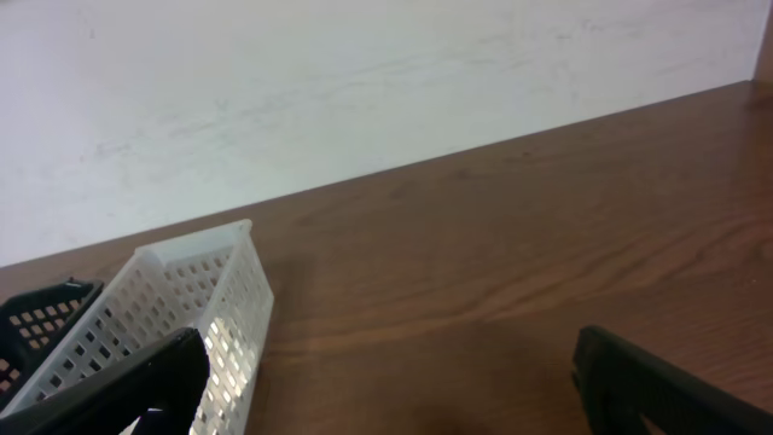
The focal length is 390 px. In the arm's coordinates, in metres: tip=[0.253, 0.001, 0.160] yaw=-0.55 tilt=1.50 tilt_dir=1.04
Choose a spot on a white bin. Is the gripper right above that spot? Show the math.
White bin: at (191, 283)
Spot straight below the gripper: below the image
Error right in the image ≈ -0.237 m
Error up in the image ≈ 0.244 m
Image right, in the arm's axes = (cos(yaw), sin(yaw)) = (cos(-0.55), sin(-0.55)) = (0.853, -0.523)
Image up, in the arm's axes = (-sin(yaw), cos(yaw)) = (0.523, 0.853)
Move = error right × image right + error up × image up = -0.237 × (0.853, -0.523) + 0.244 × (0.523, 0.853) = (-0.075, 0.332) m
Goal = tip + move = (0.253, 0.001) + (-0.075, 0.332) = (0.178, 0.333) m
Length of the move = √((-0.075)² + 0.332²) = 0.340 m
Lined up (within 0.02 m)? 0.340 ≥ 0.02, so no
